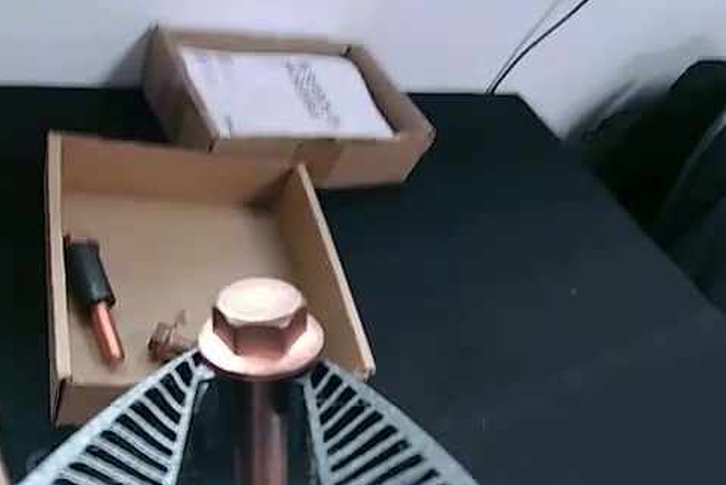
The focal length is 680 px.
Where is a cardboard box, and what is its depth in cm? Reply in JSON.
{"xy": [184, 222], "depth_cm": 42.0}
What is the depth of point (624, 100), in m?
0.830
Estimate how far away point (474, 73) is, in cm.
66.4
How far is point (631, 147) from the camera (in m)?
0.872
